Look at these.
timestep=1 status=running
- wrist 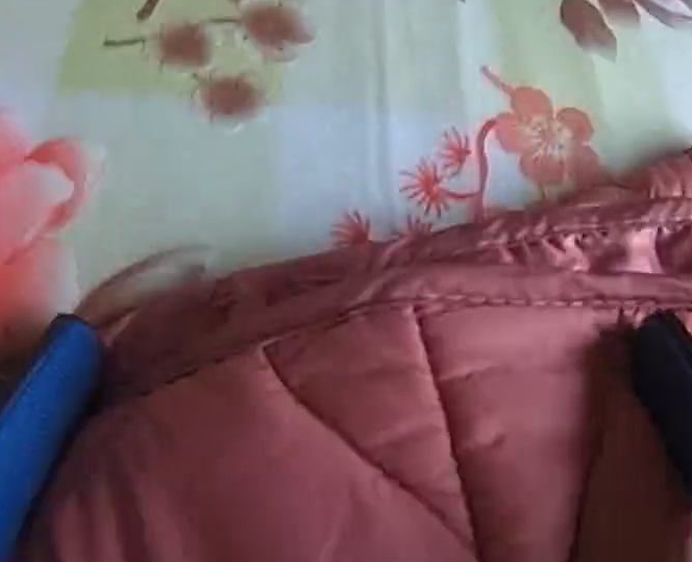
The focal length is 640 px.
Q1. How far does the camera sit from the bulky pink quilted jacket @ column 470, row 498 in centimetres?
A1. Seen from the camera, the bulky pink quilted jacket @ column 470, row 498 lies at a depth of 10.2 centimeters.

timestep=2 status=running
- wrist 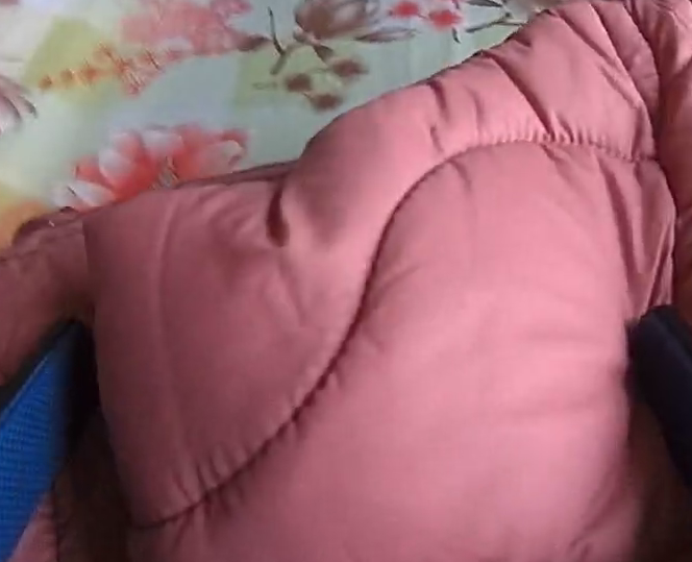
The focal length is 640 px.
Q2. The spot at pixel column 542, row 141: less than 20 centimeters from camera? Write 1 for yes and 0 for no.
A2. 1

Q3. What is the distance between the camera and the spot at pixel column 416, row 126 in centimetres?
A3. From where the picture was taken, the spot at pixel column 416, row 126 is about 10.8 centimeters away.

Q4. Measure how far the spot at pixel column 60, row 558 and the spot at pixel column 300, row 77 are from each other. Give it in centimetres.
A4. Straight-line distance, the spot at pixel column 60, row 558 to the spot at pixel column 300, row 77: 24.4 centimeters.

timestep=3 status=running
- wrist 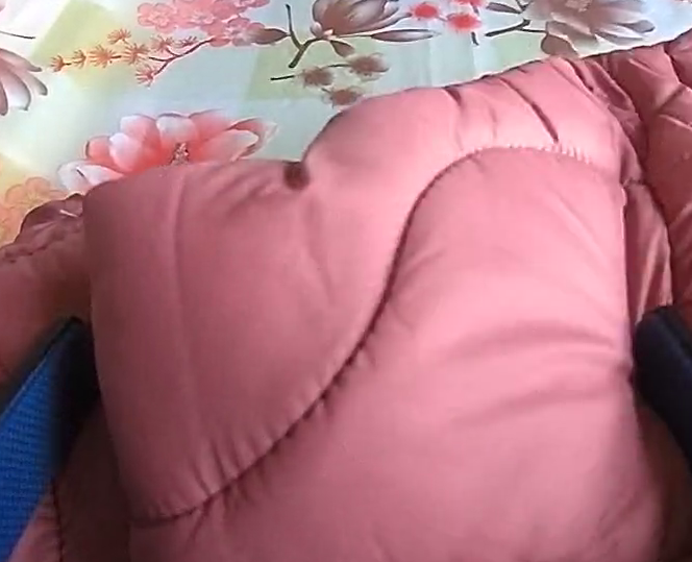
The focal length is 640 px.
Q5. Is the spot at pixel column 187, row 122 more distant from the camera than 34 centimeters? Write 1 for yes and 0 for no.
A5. 0

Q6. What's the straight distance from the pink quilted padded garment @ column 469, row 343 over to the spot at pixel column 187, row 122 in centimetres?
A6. As the crow flies, the pink quilted padded garment @ column 469, row 343 to the spot at pixel column 187, row 122 is 21.5 centimeters.

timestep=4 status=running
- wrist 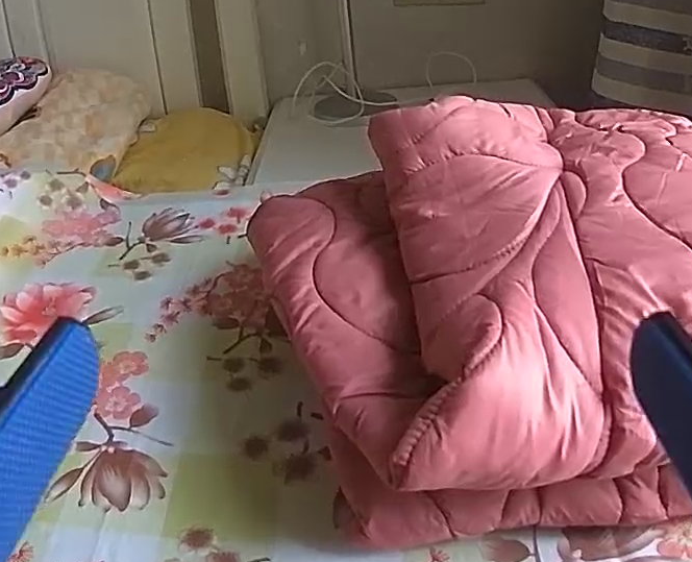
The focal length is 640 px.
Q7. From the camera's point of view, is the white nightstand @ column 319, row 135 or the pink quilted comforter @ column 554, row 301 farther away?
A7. Seen from the camera, of the pink quilted comforter @ column 554, row 301 and the white nightstand @ column 319, row 135 the further one is the white nightstand.

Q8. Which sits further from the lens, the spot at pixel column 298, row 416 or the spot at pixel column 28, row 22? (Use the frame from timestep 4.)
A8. In terms of distance to the camera, between the spot at pixel column 28, row 22 and the spot at pixel column 298, row 416 the larger belongs to the spot at pixel column 28, row 22.

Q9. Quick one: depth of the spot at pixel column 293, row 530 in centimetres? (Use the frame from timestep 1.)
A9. From where the picture was taken, the spot at pixel column 293, row 530 is about 9.7 centimeters away.

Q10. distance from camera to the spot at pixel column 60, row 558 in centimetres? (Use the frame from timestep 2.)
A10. From where the picture was taken, the spot at pixel column 60, row 558 is about 9.4 centimeters away.

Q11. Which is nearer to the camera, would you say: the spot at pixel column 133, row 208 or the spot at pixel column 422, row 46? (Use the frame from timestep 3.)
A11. Between the spot at pixel column 133, row 208 and the spot at pixel column 422, row 46, the one closer to the camera is the spot at pixel column 133, row 208.

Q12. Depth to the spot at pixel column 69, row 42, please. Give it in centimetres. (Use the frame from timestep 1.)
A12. In camera coordinates, the spot at pixel column 69, row 42 has a depth of 14.6 centimeters.

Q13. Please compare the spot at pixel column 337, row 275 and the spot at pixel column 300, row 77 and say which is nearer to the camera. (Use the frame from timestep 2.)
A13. From the camera's viewpoint, the closer of the spot at pixel column 337, row 275 and the spot at pixel column 300, row 77 is the spot at pixel column 337, row 275.

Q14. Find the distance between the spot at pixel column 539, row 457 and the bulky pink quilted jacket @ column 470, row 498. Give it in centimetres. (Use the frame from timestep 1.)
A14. Between the spot at pixel column 539, row 457 and the bulky pink quilted jacket @ column 470, row 498, the distance is 1.4 centimeters.

